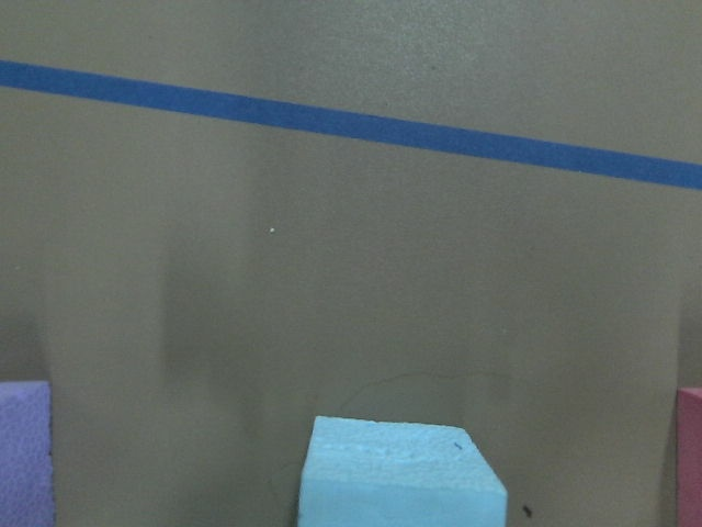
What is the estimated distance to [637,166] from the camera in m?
0.201

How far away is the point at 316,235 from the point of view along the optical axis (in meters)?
0.200

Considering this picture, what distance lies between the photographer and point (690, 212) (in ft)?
0.661

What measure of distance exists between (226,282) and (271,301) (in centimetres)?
1.9

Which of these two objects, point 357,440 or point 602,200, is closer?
point 357,440

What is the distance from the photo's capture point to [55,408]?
199 millimetres

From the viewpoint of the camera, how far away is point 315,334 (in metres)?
0.200

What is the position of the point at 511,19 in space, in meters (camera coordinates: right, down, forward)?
(0.064, -0.096, 0.200)

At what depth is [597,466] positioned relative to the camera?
0.659 ft

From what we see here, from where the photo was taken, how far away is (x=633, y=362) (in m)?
0.201

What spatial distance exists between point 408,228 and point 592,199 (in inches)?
2.92

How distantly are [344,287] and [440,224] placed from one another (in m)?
0.045

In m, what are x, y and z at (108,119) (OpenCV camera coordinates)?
(-0.096, -0.056, 0.199)

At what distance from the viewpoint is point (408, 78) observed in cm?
20.0

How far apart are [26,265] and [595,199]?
0.742 ft

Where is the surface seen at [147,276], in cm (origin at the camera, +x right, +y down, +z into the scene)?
(-8.0, 0.6, 19.9)

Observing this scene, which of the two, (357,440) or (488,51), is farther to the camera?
(488,51)

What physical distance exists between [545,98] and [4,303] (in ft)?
0.750

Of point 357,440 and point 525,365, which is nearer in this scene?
point 357,440

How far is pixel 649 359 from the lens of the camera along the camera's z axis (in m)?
0.201
